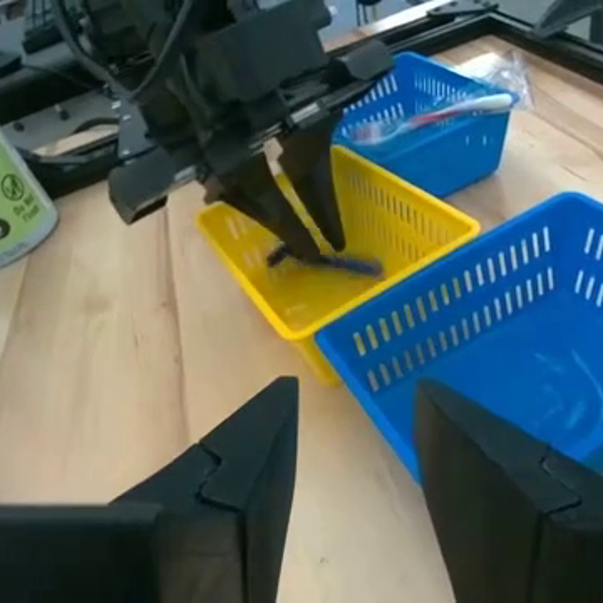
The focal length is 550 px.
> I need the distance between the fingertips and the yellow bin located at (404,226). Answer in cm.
23.2cm
